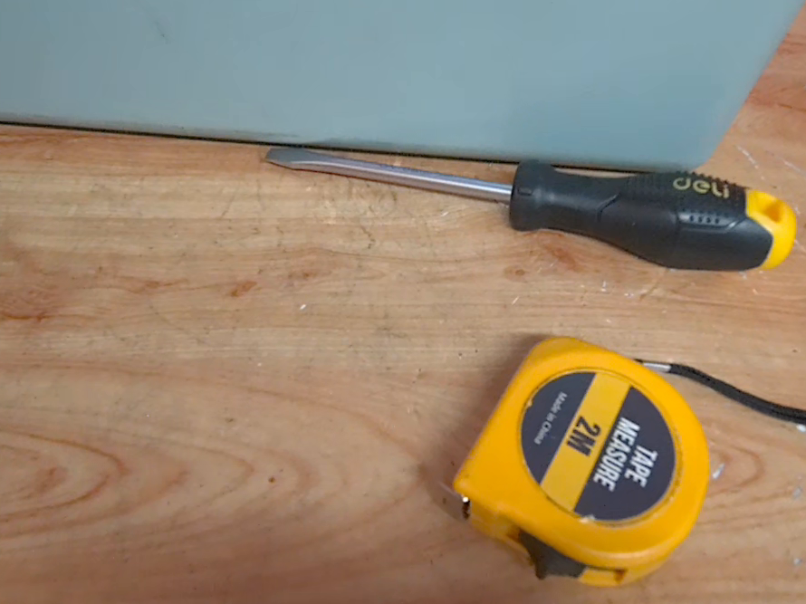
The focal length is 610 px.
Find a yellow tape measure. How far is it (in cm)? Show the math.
Position in the image: (583, 474)
Endpoints: (534, 566), (652, 371)
Size in the image = √((652 − 534)² + (566 − 371)²) = 228 px
Real size ≈ 6.1 cm
Distance from the camera = focal length × real size ÷ size in the image = 610 × 6.1 ÷ 228 = 16.3 cm
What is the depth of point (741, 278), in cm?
22.2
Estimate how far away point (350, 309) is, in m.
0.208
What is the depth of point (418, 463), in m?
0.177
